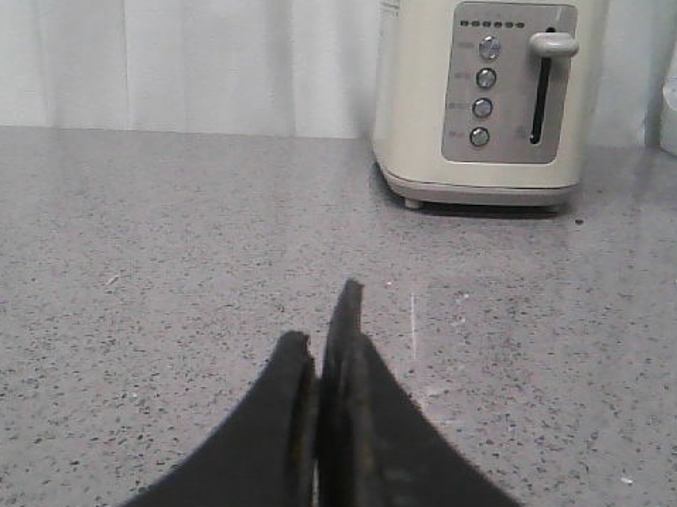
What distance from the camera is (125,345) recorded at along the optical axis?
32.9 centimetres

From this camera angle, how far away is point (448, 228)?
498mm

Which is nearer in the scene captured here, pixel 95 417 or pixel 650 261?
pixel 95 417

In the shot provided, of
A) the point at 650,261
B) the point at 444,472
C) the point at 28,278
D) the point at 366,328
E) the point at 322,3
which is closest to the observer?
the point at 444,472

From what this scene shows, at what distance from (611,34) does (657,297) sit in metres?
0.418

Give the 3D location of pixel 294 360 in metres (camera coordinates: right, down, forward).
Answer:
(-0.007, 0.017, 0.112)

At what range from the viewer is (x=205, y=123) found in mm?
765

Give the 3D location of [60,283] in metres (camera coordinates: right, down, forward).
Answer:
(-0.157, 0.017, 0.391)

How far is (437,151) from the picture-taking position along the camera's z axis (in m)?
0.500

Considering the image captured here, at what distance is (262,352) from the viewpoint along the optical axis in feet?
1.071

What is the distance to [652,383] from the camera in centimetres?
31.6

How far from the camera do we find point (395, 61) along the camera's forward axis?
51.3 centimetres

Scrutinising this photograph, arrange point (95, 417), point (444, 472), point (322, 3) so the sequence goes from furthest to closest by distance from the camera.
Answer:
point (322, 3) → point (95, 417) → point (444, 472)

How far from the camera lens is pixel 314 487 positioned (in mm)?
102

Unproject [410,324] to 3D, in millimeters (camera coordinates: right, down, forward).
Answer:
(37, 36, 358)

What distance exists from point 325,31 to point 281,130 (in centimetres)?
11.7

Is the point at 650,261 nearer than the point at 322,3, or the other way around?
the point at 650,261

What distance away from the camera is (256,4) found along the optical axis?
0.716 meters

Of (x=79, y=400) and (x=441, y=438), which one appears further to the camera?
(x=79, y=400)

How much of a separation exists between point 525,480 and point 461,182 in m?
0.286

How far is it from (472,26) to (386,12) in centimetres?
11.5

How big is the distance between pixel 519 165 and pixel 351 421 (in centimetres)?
43.6

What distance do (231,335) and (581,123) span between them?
12.13 inches
